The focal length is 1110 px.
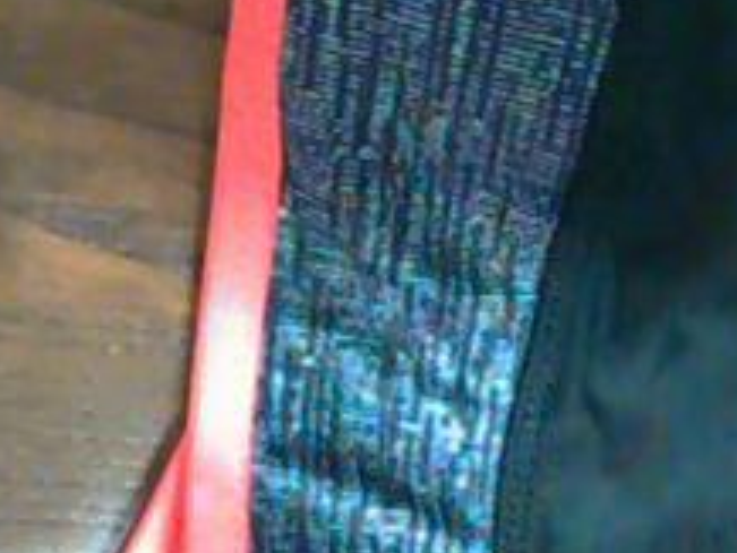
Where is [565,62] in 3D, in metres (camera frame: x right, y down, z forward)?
(0.027, -0.029, 0.154)

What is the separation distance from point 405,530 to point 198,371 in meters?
0.035

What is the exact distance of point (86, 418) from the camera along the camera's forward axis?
6.05 inches

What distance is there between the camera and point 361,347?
0.147 meters

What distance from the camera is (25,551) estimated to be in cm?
15.3

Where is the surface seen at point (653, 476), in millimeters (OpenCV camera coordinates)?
(43, 30, 162)

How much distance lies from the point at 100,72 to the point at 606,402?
8.4 cm

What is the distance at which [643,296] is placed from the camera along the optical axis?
16.2 centimetres

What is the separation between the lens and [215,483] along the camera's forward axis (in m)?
0.143

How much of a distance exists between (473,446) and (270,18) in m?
0.062

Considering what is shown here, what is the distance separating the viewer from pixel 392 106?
146 millimetres

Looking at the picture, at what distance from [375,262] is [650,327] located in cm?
4.5

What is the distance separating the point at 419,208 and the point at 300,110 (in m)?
0.020

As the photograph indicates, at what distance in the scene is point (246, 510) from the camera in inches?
5.58

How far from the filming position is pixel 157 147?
15.4 centimetres

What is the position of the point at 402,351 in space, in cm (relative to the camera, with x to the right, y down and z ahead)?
(0.5, 1.0, 14.8)

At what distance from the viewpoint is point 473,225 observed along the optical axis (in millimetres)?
148

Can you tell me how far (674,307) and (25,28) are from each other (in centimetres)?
9.8
